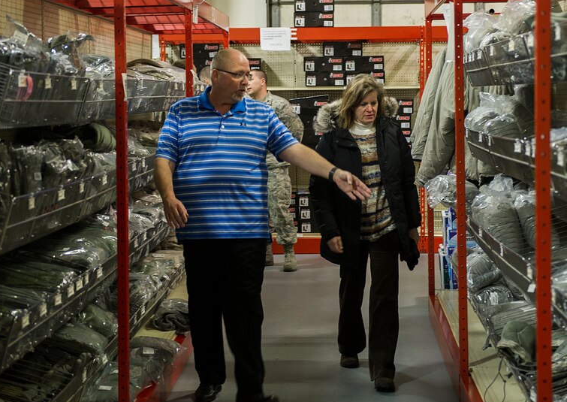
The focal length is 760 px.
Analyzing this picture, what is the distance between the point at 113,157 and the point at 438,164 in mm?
2270

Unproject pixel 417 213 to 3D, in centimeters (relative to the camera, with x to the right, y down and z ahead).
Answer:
(70, 7, 401)

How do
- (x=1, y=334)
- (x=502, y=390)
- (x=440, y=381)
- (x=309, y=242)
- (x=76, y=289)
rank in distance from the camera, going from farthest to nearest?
1. (x=309, y=242)
2. (x=440, y=381)
3. (x=502, y=390)
4. (x=76, y=289)
5. (x=1, y=334)

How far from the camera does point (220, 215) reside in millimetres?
3483

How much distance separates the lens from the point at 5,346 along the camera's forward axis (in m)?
2.37

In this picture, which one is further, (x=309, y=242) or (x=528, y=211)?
(x=309, y=242)

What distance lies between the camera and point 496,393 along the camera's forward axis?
3.50m

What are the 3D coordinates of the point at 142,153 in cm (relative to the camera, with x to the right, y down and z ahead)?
(-81, -27, 437)

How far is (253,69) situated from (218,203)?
4389 mm

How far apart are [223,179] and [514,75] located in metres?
1.42

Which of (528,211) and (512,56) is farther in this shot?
(528,211)

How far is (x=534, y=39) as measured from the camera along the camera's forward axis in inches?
86.0

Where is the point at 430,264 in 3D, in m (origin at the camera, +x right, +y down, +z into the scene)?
(1.10, 0.47, 5.70)

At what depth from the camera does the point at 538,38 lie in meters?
2.12

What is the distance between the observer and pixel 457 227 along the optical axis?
369 centimetres

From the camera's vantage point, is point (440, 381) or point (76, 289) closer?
point (76, 289)

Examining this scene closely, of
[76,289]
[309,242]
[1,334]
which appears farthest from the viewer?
[309,242]

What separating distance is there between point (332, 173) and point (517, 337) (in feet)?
3.34

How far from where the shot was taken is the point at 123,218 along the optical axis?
10.2 feet

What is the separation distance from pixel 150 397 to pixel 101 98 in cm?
144

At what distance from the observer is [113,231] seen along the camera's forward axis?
3675 millimetres

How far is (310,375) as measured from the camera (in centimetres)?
433

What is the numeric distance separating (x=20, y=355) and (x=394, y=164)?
7.14ft
